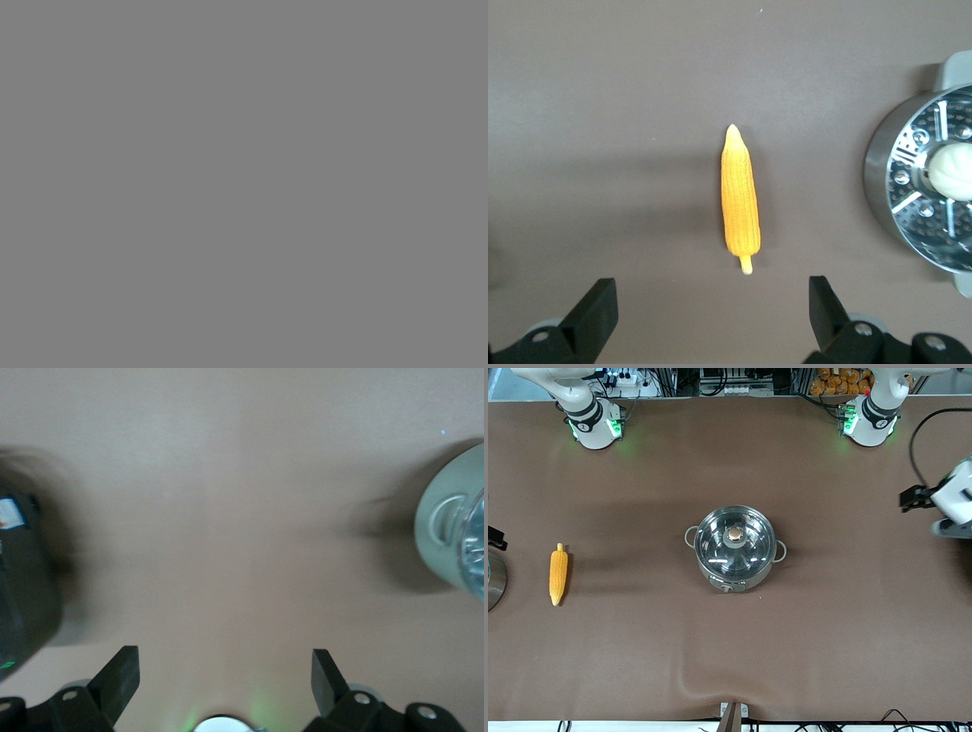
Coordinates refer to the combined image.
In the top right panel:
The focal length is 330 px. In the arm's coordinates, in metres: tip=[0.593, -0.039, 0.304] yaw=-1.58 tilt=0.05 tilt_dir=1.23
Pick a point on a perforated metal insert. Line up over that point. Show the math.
Perforated metal insert: pixel (961, 212)
Going straight down, the gripper lands at: (734, 188)
Gap right in the image ≈ 0.318 m
Gap up in the image ≈ -0.045 m
Image right, in the arm's axes = (cos(yaw), sin(yaw)) = (cos(-1.58), sin(-1.58)) = (-0.009, -1.000)
Image up, in the arm's axes = (-sin(yaw), cos(yaw)) = (1.000, -0.009)
Move = gap right · image right + gap up · image up = 0.318 · (-0.009, -1.000) + (-0.045) · (1.000, -0.009) = (-0.048, -0.318) m
New position = tip + move = (0.593, -0.039) + (-0.048, -0.318) = (0.545, -0.357) m
Distance to move = √((-0.048)² + (-0.318)²) = 0.322 m
Lined up to begin with (within 0.02 m)? 0.322 ≥ 0.02, so no
